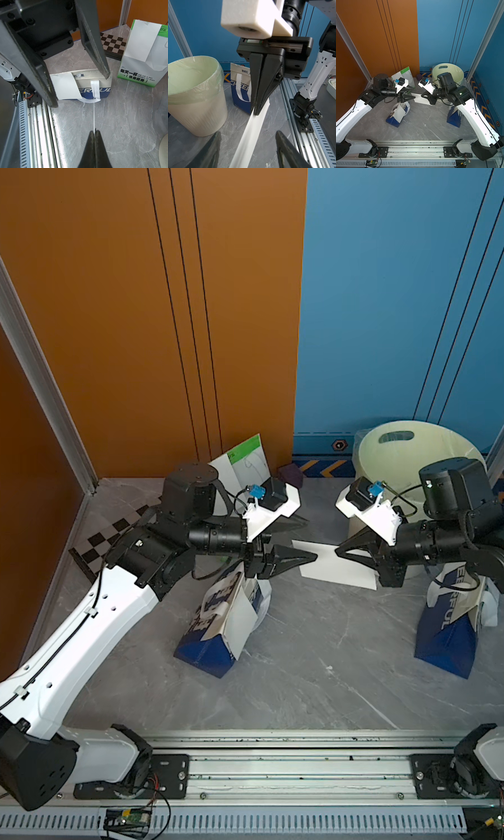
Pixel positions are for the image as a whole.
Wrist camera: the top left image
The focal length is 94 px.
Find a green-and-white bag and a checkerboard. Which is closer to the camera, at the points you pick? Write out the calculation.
Green-and-white bag: pixel (152, 69), depth ≈ 42.4 cm
Checkerboard: pixel (113, 42), depth ≈ 62.9 cm
Compare the depths: 42.4 < 62.9
Answer: green-and-white bag
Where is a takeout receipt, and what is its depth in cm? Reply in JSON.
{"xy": [66, 86], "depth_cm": 28.8}
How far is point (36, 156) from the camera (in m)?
0.393
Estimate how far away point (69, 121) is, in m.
0.449
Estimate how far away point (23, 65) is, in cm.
7.9
